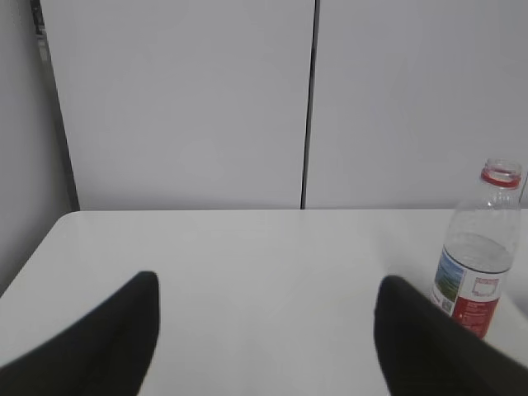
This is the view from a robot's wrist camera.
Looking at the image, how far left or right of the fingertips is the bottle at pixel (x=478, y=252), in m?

The off-center distance of the bottle at pixel (x=478, y=252) from the gripper centerline is 0.195 metres to the right.

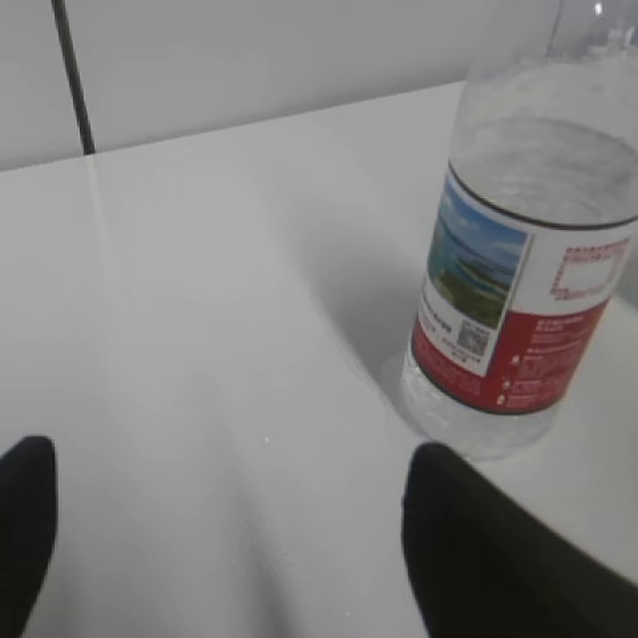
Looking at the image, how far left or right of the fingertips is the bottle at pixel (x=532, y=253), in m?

The off-center distance of the bottle at pixel (x=532, y=253) from the gripper centerline is 0.089 metres to the right.

